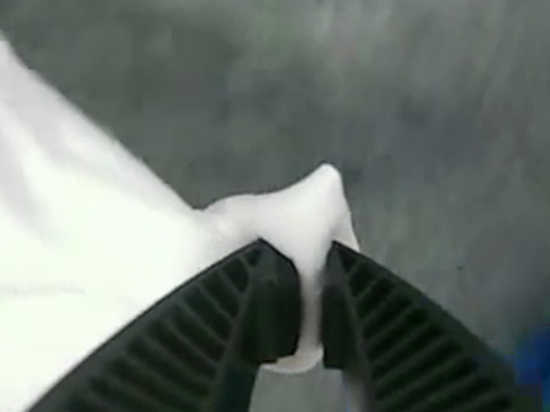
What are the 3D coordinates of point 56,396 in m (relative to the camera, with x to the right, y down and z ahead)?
(-0.024, 0.021, 0.095)

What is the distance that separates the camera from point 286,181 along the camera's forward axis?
239mm

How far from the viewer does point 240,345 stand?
10.9 cm

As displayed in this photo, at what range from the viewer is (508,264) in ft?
0.825

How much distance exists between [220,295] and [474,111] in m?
0.153

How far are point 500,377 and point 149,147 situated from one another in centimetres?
15.3

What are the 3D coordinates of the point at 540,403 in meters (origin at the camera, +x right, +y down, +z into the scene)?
(0.030, 0.022, 0.093)

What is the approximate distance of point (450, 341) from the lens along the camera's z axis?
4.14 inches

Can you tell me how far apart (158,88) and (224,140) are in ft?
0.078

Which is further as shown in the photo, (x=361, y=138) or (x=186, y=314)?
(x=361, y=138)

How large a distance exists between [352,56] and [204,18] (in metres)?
0.046

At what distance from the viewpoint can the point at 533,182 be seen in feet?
0.828

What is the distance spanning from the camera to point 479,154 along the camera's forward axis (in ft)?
0.817

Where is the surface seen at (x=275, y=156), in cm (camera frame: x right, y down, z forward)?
(0.0, -1.5, 23.8)

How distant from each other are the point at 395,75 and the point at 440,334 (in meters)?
0.147

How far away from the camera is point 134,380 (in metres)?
0.100

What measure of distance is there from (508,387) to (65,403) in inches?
1.97

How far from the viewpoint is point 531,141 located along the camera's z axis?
0.826 feet

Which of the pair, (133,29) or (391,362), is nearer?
(391,362)

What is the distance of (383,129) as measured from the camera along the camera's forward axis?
243 mm

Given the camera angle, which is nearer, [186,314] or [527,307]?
[186,314]
